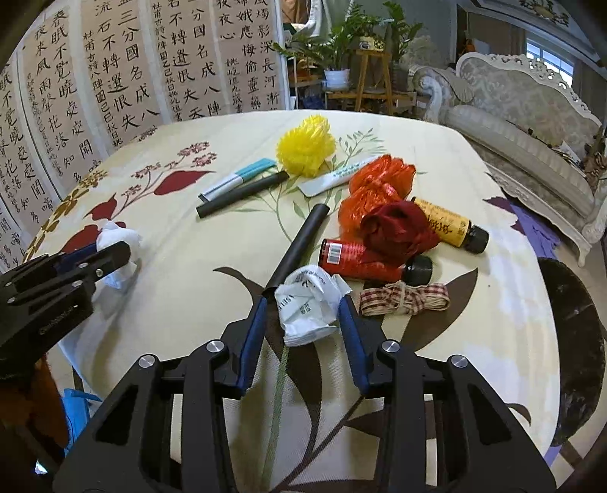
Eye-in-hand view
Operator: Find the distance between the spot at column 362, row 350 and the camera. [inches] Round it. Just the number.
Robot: 3
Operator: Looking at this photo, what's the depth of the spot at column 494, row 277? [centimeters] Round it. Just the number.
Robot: 14
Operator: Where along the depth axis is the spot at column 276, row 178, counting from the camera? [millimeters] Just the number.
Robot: 227
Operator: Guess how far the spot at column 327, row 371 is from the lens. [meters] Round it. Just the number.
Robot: 0.11
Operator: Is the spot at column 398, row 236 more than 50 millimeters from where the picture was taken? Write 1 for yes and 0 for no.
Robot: 1
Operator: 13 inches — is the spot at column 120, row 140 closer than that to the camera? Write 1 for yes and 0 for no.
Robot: 0
